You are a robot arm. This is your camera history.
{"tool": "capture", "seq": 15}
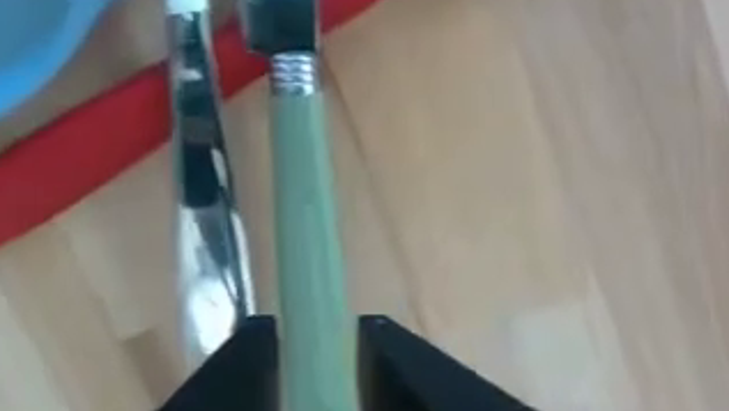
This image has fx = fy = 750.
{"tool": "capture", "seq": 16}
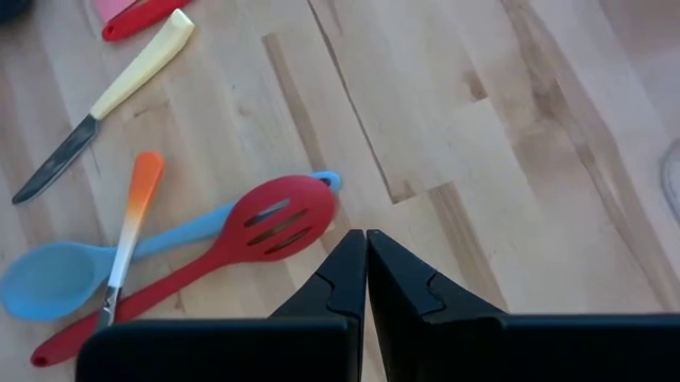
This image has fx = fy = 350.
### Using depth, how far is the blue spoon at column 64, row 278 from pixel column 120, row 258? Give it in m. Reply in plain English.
As the crow flies, the blue spoon at column 64, row 278 to pixel column 120, row 258 is 0.060 m.

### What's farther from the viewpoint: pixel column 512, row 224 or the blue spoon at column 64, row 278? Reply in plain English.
Between pixel column 512, row 224 and the blue spoon at column 64, row 278, the greater distance from the camera belongs to the blue spoon at column 64, row 278.

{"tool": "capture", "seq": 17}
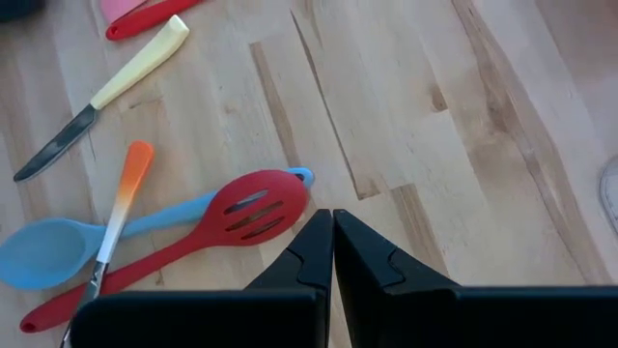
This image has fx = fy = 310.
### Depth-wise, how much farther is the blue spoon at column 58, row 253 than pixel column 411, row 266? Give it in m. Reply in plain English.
The depth offset of the blue spoon at column 58, row 253 relative to pixel column 411, row 266 is 0.196 m.

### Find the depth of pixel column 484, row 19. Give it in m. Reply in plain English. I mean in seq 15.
The range from the camera to pixel column 484, row 19 is 0.193 m.

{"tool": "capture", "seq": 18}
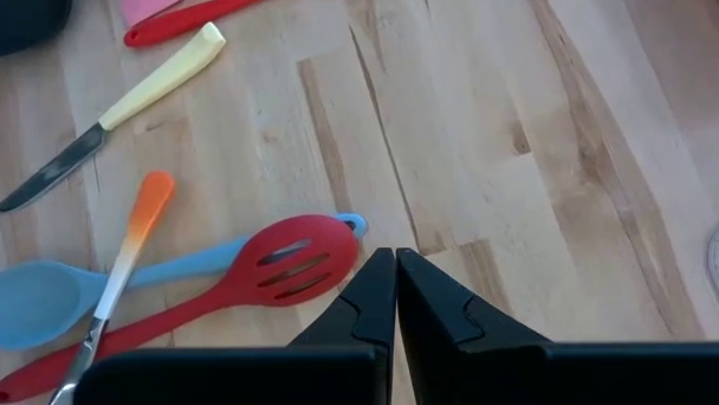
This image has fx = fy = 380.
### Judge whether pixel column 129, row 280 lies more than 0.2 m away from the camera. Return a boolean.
true

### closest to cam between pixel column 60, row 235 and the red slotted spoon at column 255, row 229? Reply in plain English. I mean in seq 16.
Looking at pixel column 60, row 235 and the red slotted spoon at column 255, row 229, what sits nearer the lens is the red slotted spoon at column 255, row 229.

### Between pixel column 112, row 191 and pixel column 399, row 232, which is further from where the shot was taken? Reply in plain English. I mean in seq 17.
Given pixel column 399, row 232 and pixel column 112, row 191, the farther one from the lens is pixel column 112, row 191.

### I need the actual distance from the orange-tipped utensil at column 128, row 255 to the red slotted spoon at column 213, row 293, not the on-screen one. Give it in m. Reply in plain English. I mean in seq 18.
The straight-line distance between the orange-tipped utensil at column 128, row 255 and the red slotted spoon at column 213, row 293 is 0.062 m.

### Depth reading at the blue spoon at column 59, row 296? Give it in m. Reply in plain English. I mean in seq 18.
The depth of the blue spoon at column 59, row 296 is 0.262 m.

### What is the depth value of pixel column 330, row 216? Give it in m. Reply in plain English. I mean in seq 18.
The depth at pixel column 330, row 216 is 0.238 m.

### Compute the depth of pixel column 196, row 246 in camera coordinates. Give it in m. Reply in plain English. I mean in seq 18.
The camera's distance to pixel column 196, row 246 comes out to 0.268 m.

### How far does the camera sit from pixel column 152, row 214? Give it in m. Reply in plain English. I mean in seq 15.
The camera's distance to pixel column 152, row 214 comes out to 0.206 m.

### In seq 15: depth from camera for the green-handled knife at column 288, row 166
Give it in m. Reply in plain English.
The range from the camera to the green-handled knife at column 288, row 166 is 0.182 m.

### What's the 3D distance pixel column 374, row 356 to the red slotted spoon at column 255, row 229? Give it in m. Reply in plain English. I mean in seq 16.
Going straight from pixel column 374, row 356 to the red slotted spoon at column 255, row 229 covers 0.119 m.

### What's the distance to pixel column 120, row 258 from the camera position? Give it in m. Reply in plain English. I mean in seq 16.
Pixel column 120, row 258 sits 0.249 m from the camera.

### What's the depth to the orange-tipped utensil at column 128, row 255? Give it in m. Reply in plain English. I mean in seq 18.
The orange-tipped utensil at column 128, row 255 lies at roughly 0.251 m from the camera.

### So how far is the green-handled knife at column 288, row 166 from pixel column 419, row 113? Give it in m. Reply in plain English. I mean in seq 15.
The straight-line distance between the green-handled knife at column 288, row 166 and pixel column 419, row 113 is 0.039 m.

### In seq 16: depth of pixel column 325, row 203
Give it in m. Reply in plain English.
Pixel column 325, row 203 sits 0.234 m from the camera.

